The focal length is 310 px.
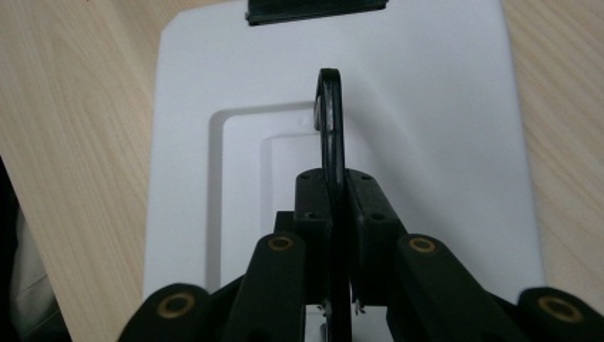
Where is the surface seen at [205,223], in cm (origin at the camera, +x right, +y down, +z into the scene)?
(-4.6, 2.5, 14.8)

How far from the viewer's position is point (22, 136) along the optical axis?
205 millimetres

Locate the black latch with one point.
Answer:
(318,12)

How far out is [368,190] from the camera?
9.0cm

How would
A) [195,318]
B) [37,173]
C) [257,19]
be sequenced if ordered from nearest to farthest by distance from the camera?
[195,318], [257,19], [37,173]

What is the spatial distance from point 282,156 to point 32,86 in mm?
194

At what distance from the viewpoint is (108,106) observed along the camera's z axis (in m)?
0.197

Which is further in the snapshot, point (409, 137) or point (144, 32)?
point (144, 32)

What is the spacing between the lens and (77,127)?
19.9 cm

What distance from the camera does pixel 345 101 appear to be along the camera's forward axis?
5.56 inches

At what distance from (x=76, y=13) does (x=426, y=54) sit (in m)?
0.232

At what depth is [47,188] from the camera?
196mm

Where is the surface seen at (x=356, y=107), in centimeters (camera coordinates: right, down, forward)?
(2.5, -2.9, 14.0)

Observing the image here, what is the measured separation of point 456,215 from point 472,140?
0.117ft

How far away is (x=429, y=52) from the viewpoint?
14.5cm

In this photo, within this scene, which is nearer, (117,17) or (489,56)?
(489,56)

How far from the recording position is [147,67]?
0.645 feet

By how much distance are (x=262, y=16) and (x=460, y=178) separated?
12.4cm
